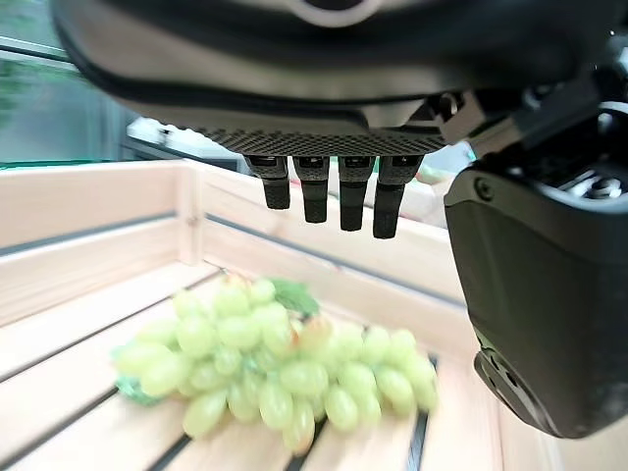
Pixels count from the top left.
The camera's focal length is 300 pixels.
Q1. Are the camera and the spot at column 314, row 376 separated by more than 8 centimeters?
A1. yes

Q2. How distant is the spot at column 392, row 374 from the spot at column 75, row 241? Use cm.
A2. ~30.1 centimeters

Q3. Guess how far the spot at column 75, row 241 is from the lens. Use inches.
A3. ~10.7 inches

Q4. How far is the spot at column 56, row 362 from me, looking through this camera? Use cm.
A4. ~21.1 centimeters

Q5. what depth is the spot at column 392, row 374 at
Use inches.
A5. ~8.8 inches

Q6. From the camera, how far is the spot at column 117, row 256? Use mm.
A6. ~305 millimeters

